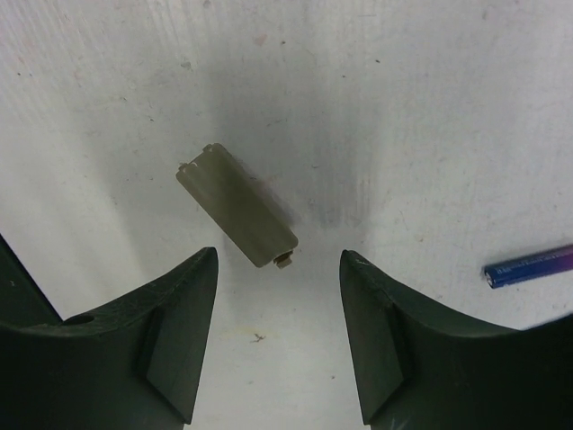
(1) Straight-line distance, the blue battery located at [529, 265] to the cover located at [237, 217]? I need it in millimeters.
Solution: Roughly 138 mm in a straight line.
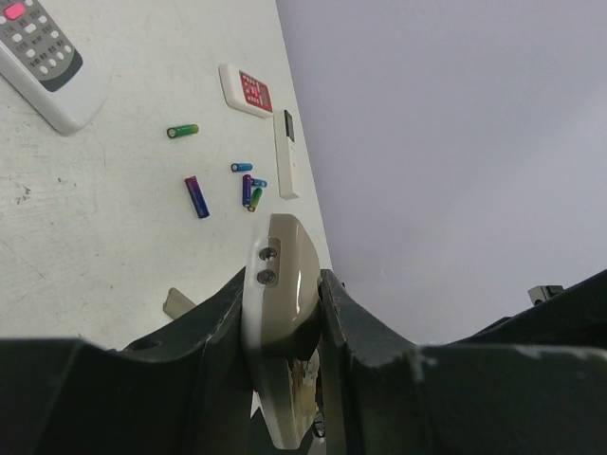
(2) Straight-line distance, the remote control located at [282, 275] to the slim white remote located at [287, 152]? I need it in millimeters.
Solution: Roughly 526 mm in a straight line.
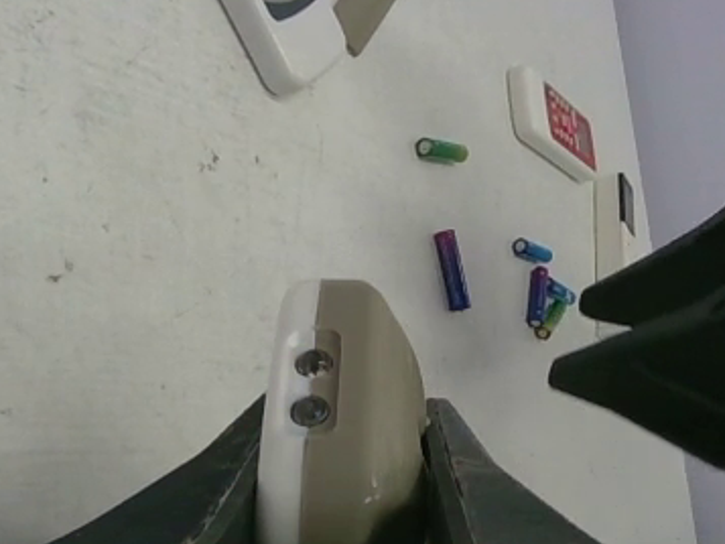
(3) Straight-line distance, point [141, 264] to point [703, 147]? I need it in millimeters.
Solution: Roughly 720 mm in a straight line.
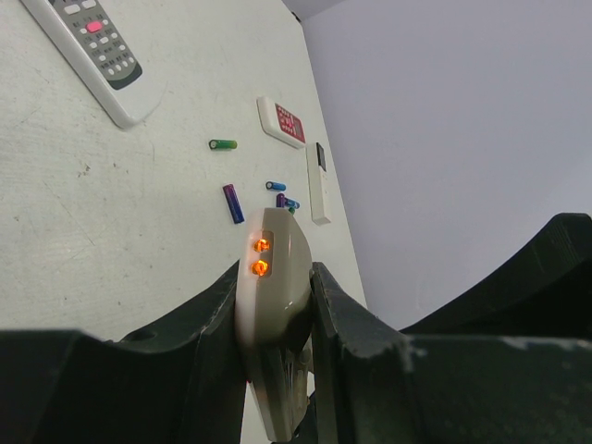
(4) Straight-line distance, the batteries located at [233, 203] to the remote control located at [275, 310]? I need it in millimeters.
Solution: Roughly 302 mm in a straight line.
